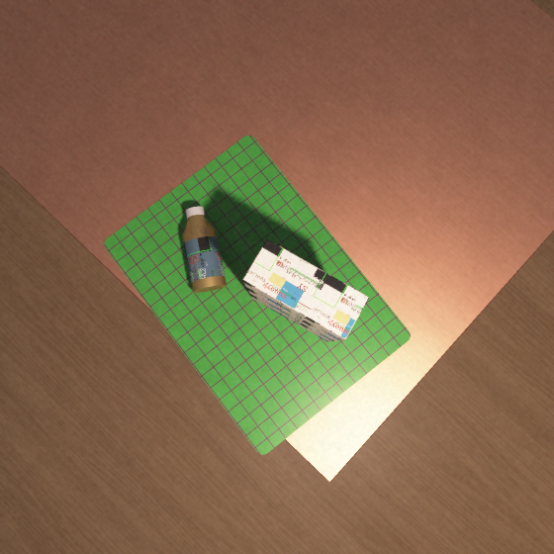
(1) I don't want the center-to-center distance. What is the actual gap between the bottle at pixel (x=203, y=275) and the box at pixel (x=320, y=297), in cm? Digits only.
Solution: 4.5
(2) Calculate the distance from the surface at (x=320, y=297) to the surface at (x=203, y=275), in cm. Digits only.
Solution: 26.7
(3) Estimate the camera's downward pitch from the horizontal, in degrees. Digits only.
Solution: 83
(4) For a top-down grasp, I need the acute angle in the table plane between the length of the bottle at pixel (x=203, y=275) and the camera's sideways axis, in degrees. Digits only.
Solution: 78
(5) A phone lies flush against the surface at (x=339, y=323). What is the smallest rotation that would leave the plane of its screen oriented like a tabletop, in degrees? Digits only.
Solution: 0
